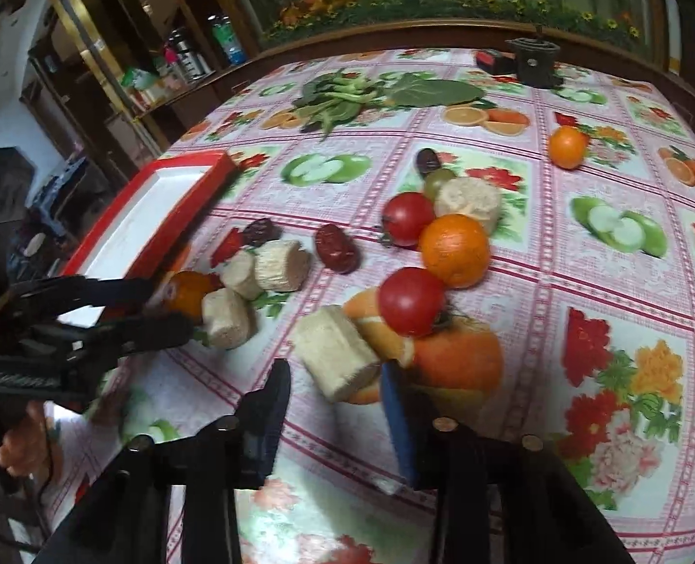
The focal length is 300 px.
**how far away is the pale cylindrical chunk @ [334, 355] from the red tomato @ [411, 301]
Give it in millimetres. No need to be exact.**
roughly 39 mm

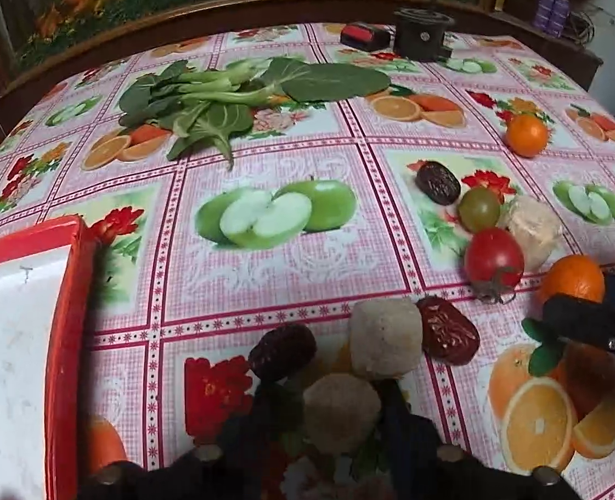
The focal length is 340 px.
**how far away is the red-rimmed white tray @ [68, 308] from the pale beige chunk @ [341, 412]
Give it in millimetres. No need to be exact.**
roughly 120 mm

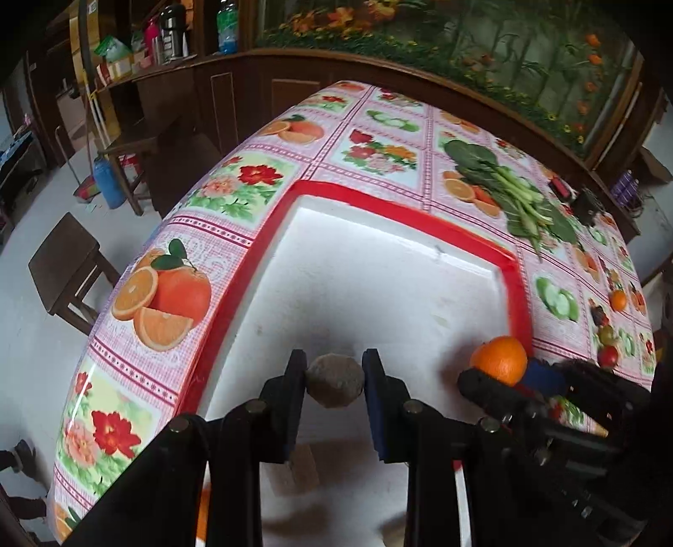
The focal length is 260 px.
**how far away is the surface at [488, 282] from the white tray @ [379, 269]
Give it in millimetres. No need to be exact.**
roughly 106 mm

